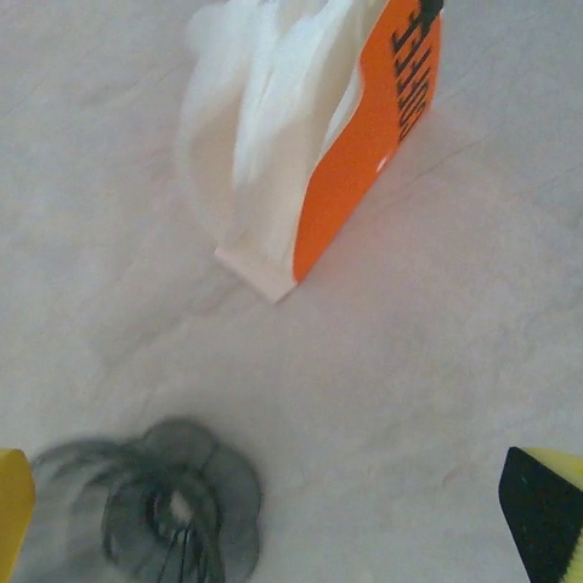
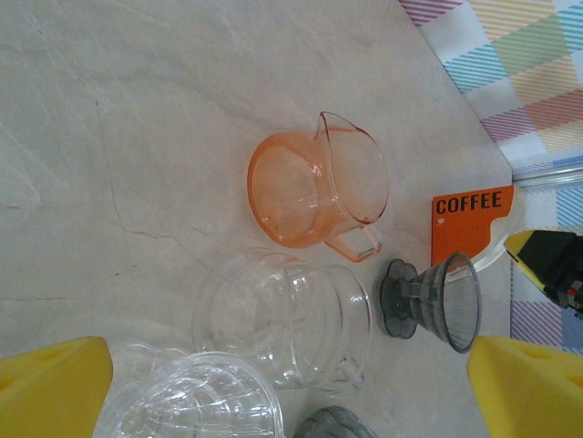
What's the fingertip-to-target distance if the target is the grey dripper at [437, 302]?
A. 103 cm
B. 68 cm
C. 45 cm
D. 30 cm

D

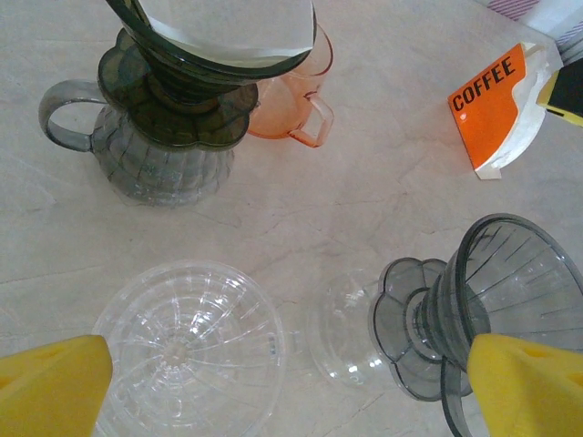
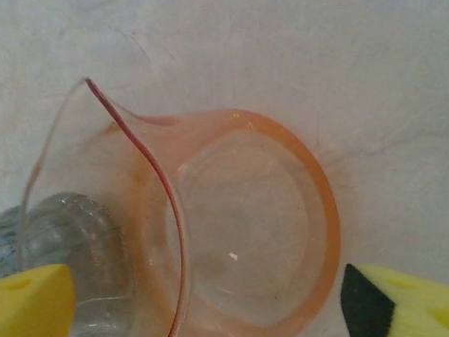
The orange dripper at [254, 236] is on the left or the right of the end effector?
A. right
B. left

A

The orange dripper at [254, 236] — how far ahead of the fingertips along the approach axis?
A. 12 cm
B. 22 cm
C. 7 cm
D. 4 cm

C

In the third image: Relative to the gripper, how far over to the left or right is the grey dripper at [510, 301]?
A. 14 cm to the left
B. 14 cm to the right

B

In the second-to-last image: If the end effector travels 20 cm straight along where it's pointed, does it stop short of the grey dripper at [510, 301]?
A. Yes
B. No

B

